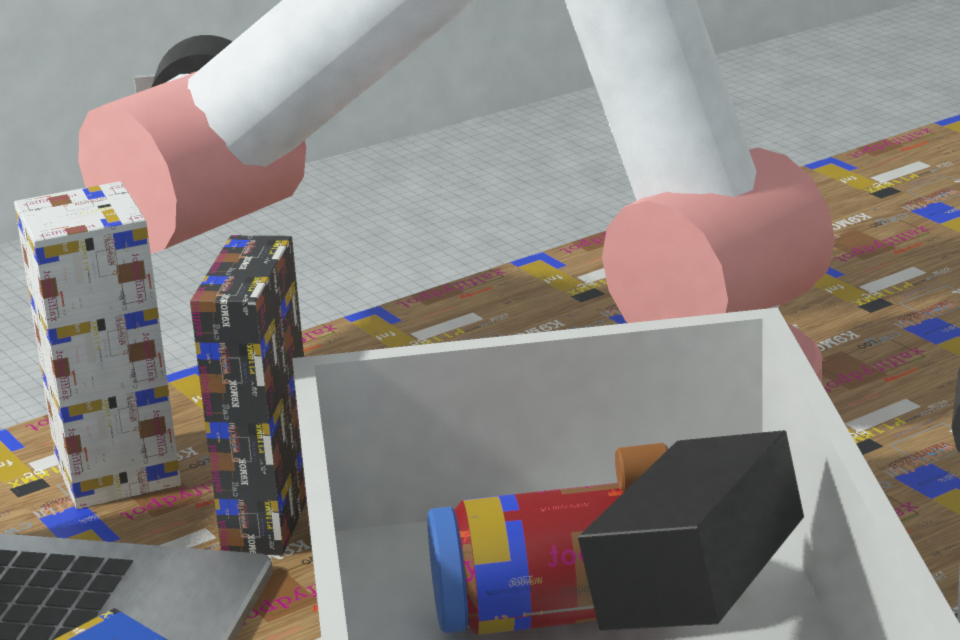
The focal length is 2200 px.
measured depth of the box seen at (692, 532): 108cm
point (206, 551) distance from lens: 135cm
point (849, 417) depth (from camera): 148cm
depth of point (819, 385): 127cm
